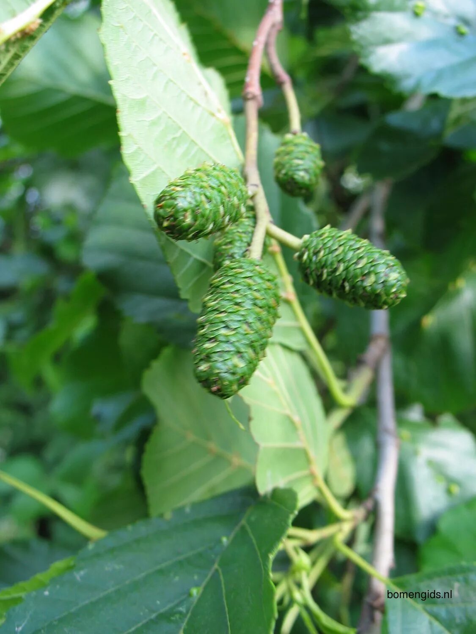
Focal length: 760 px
Using depth, how far is the thin stem located at (x=252, y=131) from the green alder cone located at (x=235, y=326)?
Best guess: 0.037 m.
Is the camera closer to the green alder cone located at (x=235, y=326) than to point (x=284, y=411)? Reply YES or NO.
YES
Quick check: how far is point (x=471, y=467) from point (x=167, y=132)?
The distance is about 0.118 m.
Tell me how far into the scene the thin stem located at (x=252, y=131) sits, measured from the camera.
0.124 m or so.
